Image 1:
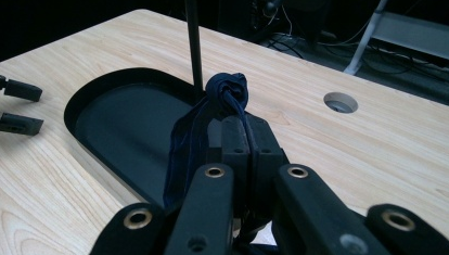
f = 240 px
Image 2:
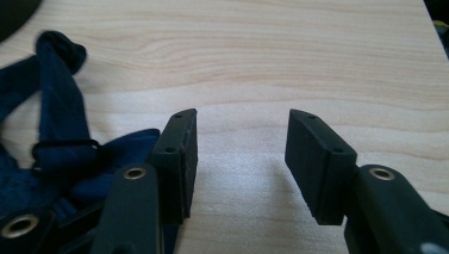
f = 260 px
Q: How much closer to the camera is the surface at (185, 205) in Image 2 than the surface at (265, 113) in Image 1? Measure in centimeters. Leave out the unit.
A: 26.3
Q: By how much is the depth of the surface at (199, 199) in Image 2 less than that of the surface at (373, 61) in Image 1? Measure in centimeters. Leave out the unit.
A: 152.7
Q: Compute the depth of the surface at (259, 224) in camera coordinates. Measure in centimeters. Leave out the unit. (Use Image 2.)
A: 10.8
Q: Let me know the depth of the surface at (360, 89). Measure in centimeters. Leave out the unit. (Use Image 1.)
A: 37.9
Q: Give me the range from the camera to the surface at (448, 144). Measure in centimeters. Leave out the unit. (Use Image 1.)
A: 30.0
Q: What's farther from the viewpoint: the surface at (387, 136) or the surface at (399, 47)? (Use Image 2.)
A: surface at (399, 47)
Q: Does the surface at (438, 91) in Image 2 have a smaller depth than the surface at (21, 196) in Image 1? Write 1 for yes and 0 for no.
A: 1
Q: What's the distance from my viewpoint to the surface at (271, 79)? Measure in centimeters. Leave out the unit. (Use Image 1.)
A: 39.6
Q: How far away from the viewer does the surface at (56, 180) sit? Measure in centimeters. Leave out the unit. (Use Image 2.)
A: 8.6
